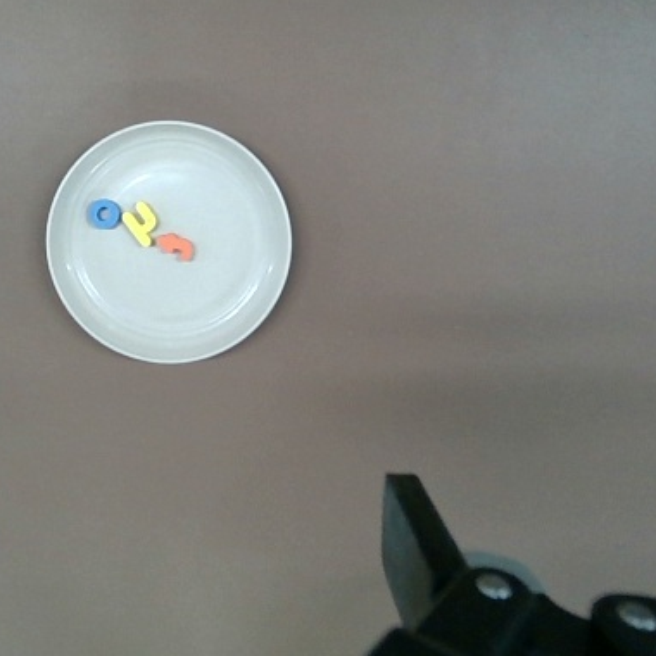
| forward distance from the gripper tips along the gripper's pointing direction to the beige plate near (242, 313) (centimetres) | 39.7 |
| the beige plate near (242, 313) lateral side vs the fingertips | right |
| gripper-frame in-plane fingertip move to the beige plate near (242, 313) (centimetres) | right by 1.9 / down by 4.4 |
